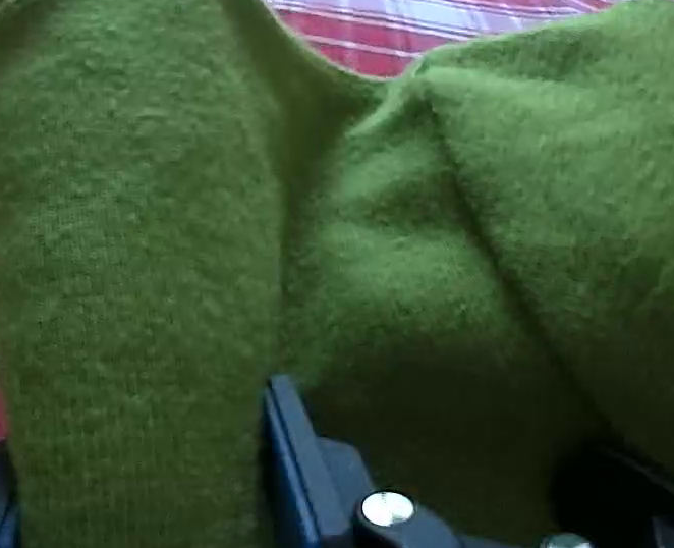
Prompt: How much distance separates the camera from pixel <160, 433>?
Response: Somewhere near 9.2 cm.

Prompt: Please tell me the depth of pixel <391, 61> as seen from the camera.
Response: 39.2 cm, roughly.

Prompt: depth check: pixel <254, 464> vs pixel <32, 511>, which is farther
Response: I'd go with pixel <254, 464>.

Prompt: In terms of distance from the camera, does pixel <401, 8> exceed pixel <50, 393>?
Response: yes

